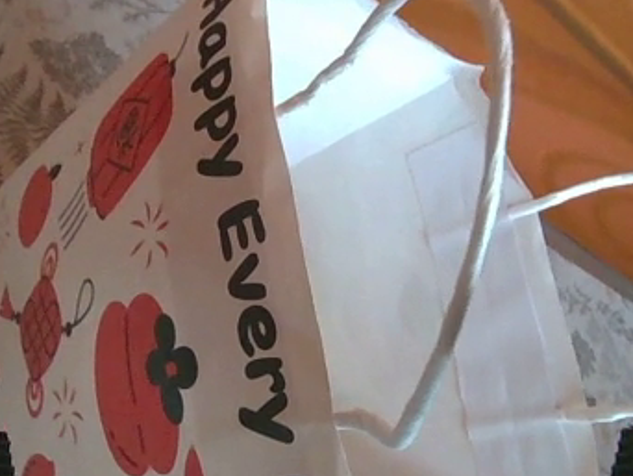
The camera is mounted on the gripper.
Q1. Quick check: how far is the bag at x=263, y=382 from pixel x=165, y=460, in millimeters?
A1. 48 mm

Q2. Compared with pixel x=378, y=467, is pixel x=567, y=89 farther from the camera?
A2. Yes

